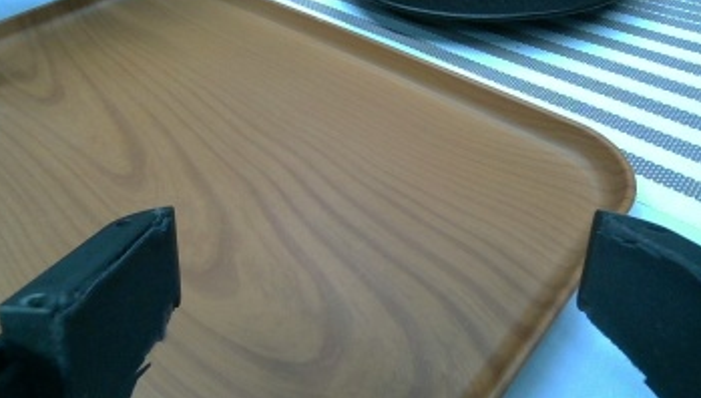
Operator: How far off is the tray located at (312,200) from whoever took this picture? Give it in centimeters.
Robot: 18.1 centimeters
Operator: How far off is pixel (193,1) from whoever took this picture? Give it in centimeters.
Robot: 31.9 centimeters
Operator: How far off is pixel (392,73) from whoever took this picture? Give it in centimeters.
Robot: 23.7 centimeters
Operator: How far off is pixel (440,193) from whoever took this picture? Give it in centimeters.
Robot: 17.9 centimeters
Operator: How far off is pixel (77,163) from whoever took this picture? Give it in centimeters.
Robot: 20.6 centimeters
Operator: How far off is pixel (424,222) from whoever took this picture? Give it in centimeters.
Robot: 17.1 centimeters
